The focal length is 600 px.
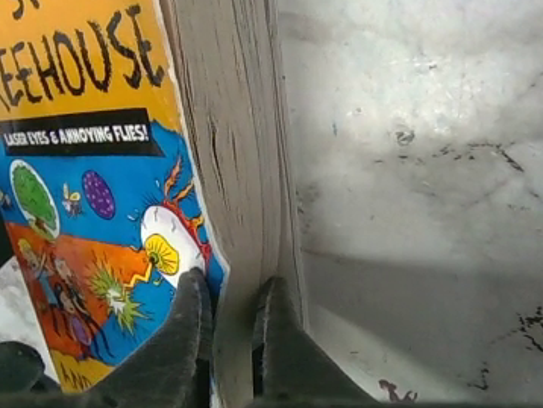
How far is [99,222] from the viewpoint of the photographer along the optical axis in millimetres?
169

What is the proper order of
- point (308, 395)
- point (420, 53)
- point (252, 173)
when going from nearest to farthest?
point (308, 395), point (420, 53), point (252, 173)

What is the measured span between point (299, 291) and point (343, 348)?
18mm

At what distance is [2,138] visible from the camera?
0.187m

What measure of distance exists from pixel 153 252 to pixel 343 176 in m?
0.057

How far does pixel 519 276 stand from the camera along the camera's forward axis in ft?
0.361

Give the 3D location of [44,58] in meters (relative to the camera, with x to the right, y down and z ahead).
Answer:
(-0.059, -0.038, 0.154)

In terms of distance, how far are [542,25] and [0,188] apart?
0.178 metres

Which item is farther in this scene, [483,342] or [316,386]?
[483,342]

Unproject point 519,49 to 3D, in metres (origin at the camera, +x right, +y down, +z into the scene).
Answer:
(0.040, -0.025, 0.095)

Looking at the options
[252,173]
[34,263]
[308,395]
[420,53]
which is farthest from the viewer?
[34,263]

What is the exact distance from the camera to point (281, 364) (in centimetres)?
9.0

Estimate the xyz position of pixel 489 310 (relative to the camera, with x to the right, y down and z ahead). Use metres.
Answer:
(0.043, 0.021, 0.117)

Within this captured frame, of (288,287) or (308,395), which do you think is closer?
(308,395)

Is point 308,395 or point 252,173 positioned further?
point 252,173

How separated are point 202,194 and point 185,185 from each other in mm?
15

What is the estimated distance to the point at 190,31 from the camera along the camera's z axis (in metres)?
0.114

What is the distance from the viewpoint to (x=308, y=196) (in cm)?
14.0

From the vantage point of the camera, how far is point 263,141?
0.422 ft

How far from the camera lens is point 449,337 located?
127 mm

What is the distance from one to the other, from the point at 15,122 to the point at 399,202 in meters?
0.119

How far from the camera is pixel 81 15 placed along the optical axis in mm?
137

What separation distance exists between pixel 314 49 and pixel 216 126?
2.6cm
